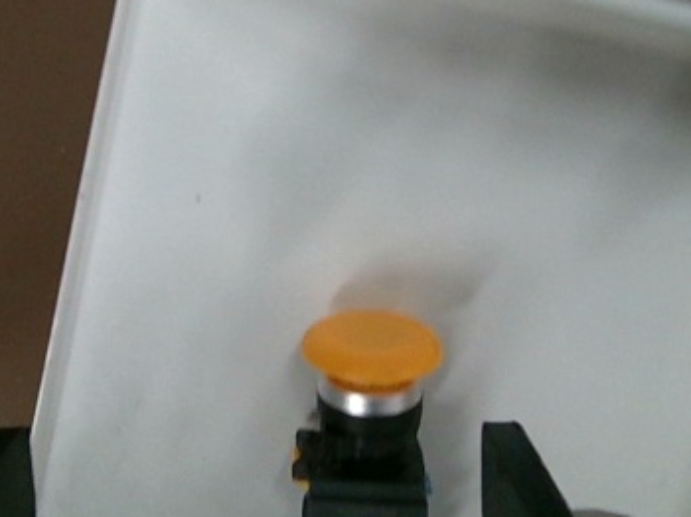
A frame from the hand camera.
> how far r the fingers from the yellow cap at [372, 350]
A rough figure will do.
0.07 m
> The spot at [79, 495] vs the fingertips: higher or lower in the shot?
lower
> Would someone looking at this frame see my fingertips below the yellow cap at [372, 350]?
yes
